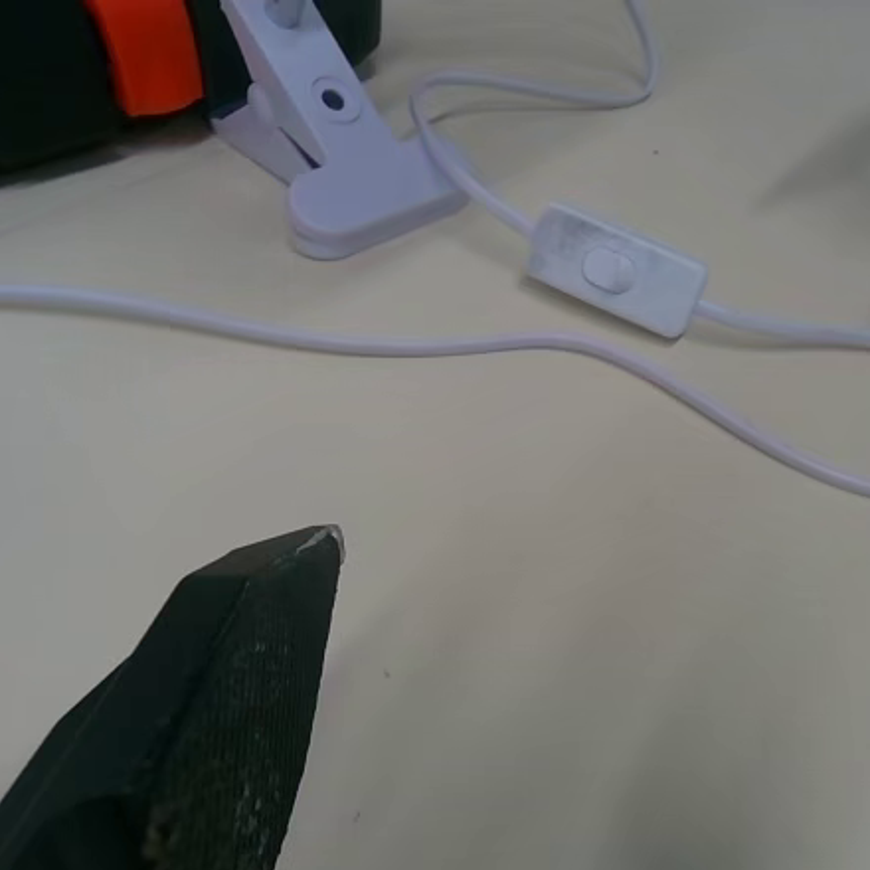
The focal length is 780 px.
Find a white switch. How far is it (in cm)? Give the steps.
Position in the image: (609, 267)
Opposite edges: (586, 259), (634, 283)
Span in pixels = sqrt((634 - 586)**2 + (283 - 259)**2) = 54 px
Actual span ~ 1.7 cm
Distance = focal length * actual span / span in pixels = 780 * 1.7 / 54 = 24.6 cm
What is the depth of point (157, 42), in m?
0.264
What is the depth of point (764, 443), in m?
0.230
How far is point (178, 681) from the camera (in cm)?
6.3
